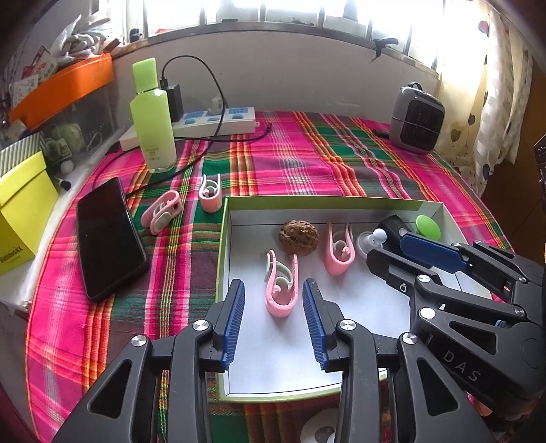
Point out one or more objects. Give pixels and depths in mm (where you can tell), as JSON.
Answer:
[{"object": "green-rimmed white box", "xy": [224, 239], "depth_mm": 148}, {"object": "yellow box", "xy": [20, 211]}, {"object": "green bottle", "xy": [154, 119], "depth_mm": 194}, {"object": "walnut", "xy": [299, 237], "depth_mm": 157}, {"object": "power strip", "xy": [215, 119], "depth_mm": 308}, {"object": "small heater", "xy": [416, 119], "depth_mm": 286}]

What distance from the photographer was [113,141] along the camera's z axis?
33.4 centimetres

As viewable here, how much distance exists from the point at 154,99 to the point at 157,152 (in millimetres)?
71

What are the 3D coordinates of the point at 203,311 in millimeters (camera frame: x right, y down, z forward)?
(-51, 59, 140)

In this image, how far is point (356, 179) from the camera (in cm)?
25.2

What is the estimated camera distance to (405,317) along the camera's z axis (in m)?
0.140

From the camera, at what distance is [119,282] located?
140mm

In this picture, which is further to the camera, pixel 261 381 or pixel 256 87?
pixel 256 87

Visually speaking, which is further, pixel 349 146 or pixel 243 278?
pixel 349 146

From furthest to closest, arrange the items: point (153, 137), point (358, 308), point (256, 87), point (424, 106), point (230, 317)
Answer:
point (256, 87) > point (424, 106) > point (153, 137) > point (358, 308) > point (230, 317)

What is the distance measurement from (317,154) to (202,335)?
28.2cm

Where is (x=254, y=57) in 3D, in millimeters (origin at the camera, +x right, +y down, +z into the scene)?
(-44, -401, 359)

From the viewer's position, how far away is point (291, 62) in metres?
0.378

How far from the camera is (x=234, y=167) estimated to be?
24.7 cm

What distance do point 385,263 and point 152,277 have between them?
177 mm

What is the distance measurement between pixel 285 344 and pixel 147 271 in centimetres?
12.8

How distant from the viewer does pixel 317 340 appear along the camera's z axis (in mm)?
79

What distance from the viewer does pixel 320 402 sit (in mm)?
102
